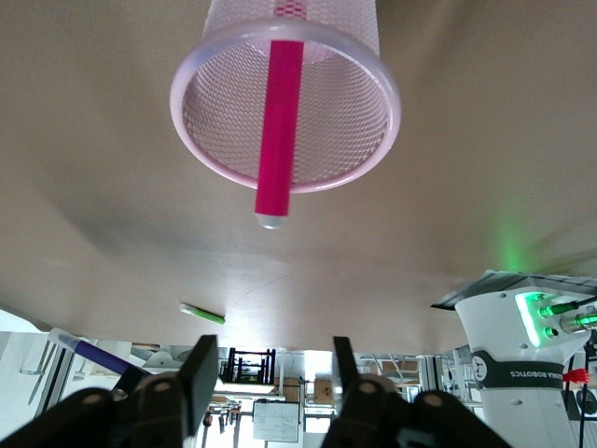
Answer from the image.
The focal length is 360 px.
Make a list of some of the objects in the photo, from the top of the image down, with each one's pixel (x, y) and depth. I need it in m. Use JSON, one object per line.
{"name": "pink mesh pen holder", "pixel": [277, 98], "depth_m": 0.149}
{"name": "pink marker", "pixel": [274, 179], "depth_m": 0.152}
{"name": "green marker", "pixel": [187, 309], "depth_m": 0.738}

